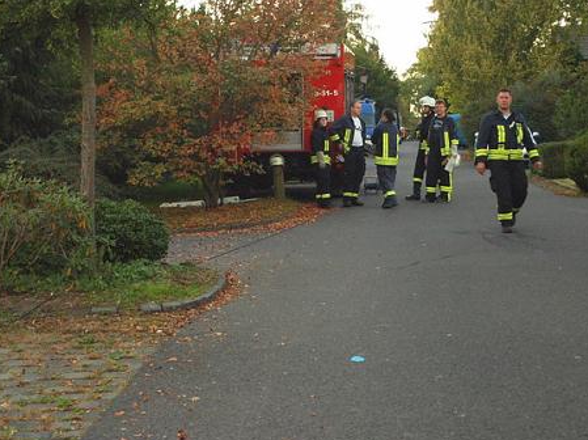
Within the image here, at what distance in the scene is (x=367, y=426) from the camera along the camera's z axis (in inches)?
248

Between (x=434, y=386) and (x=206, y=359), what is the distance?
187 centimetres

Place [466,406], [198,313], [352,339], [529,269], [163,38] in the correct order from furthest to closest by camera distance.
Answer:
[163,38] → [529,269] → [198,313] → [352,339] → [466,406]

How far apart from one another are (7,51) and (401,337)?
14053mm

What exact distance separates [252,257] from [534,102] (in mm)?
27199

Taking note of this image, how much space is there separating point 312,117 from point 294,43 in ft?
9.17

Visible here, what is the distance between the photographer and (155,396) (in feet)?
23.7

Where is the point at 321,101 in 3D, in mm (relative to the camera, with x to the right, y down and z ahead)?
(551, -2362, 23221)

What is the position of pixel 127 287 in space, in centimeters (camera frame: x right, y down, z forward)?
(-161, 65, 1119)

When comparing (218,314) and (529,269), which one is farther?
(529,269)

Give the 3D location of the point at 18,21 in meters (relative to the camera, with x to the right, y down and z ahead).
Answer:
(-2.78, -2.00, 11.85)

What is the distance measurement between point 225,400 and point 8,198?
5121 millimetres

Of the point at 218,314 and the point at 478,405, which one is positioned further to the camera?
the point at 218,314

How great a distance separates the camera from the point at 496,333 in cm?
891

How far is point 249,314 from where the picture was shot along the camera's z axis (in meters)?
10.2

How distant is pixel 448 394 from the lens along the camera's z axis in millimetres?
6955

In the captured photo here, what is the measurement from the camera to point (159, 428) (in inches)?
253

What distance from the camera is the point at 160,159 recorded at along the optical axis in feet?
67.7

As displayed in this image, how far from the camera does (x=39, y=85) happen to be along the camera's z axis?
22355 mm

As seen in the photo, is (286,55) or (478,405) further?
(286,55)

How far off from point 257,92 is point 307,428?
13.9 meters

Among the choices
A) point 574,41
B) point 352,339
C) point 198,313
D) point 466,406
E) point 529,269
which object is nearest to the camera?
point 466,406

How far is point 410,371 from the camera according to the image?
766 centimetres
